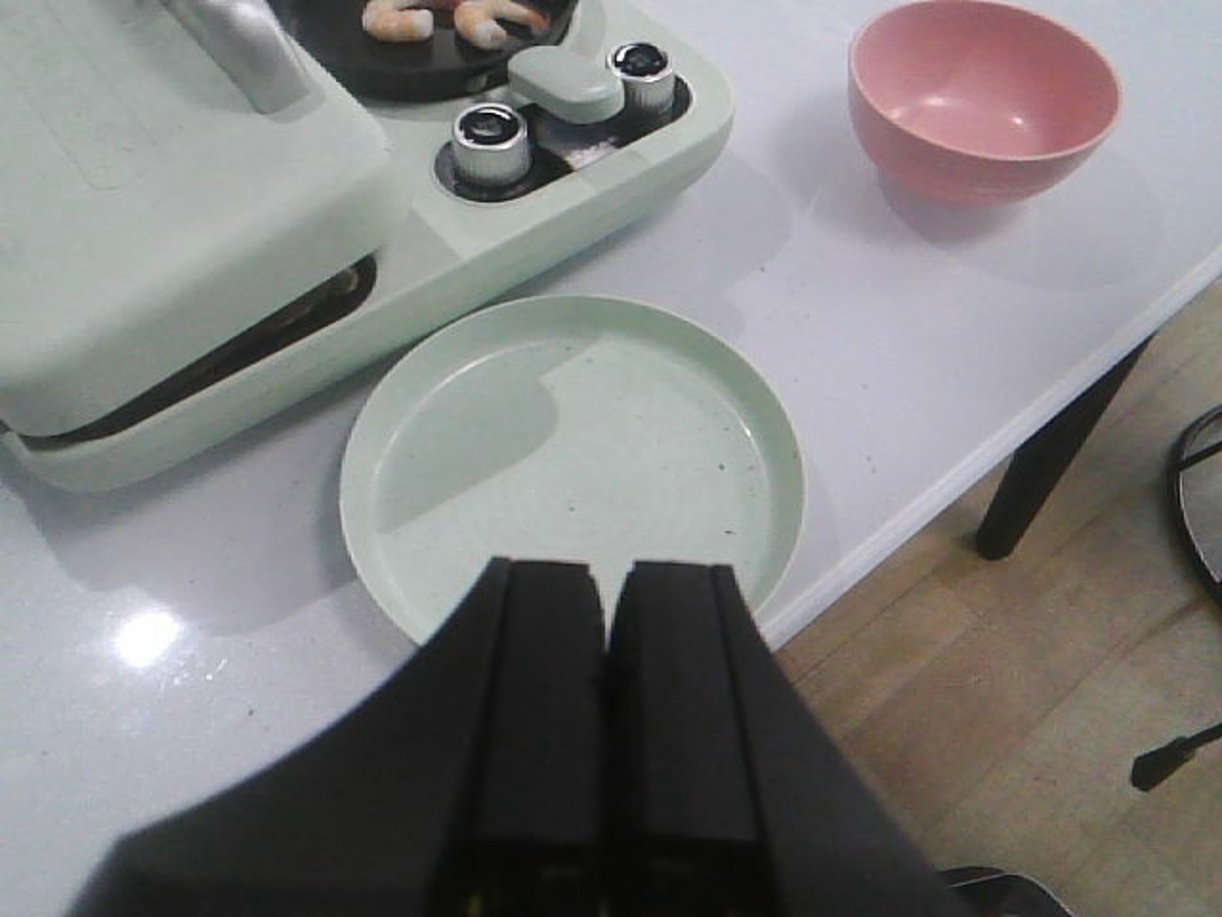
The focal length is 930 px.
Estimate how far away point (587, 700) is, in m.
0.087
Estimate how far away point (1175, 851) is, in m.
1.064
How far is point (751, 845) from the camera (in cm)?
6.9
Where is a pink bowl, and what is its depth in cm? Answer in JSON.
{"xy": [982, 100], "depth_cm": 52.4}
